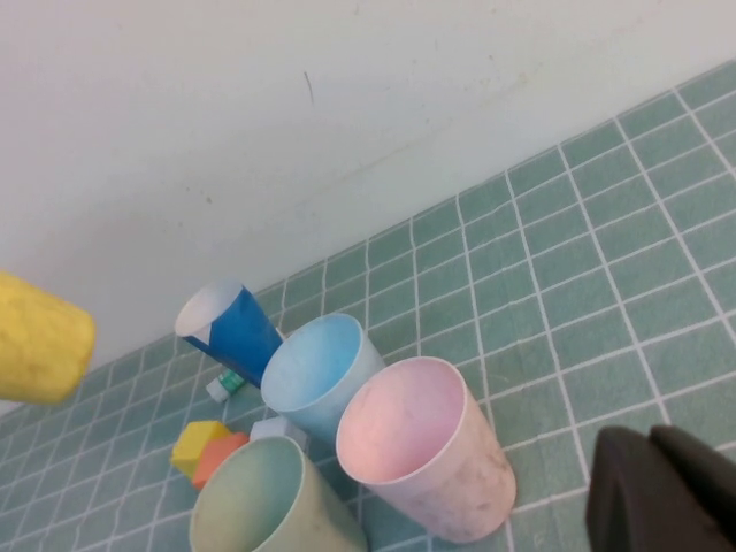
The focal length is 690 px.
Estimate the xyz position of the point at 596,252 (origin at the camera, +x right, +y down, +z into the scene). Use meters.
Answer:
(0.152, -0.021, 0.447)

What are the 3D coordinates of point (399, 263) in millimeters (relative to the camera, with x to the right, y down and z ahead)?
(33, -17, 556)

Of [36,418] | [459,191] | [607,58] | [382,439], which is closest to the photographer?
[382,439]

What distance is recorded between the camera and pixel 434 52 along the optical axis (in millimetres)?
511

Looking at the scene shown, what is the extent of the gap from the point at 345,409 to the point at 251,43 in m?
0.28

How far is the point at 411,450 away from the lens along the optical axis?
376 millimetres

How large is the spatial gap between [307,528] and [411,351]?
6.44 inches

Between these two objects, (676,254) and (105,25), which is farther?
(105,25)

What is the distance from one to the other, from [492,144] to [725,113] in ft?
0.54

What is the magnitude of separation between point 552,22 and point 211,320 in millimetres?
317

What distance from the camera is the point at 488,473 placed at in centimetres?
33.5

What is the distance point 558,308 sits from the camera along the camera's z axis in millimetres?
432

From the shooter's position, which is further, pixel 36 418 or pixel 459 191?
pixel 36 418

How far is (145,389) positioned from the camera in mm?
641

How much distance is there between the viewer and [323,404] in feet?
1.27

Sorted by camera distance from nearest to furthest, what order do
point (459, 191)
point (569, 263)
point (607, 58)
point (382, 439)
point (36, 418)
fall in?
point (382, 439) < point (569, 263) < point (607, 58) < point (459, 191) < point (36, 418)

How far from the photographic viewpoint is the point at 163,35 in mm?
504

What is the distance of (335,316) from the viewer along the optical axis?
428 mm

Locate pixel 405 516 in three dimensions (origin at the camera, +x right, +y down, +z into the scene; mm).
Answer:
(26, 130, 390)

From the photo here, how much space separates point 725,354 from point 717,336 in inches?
0.51

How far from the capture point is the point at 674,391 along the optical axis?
0.35 m

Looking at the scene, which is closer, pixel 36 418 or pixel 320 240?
pixel 320 240

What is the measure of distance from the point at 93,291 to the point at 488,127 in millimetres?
394
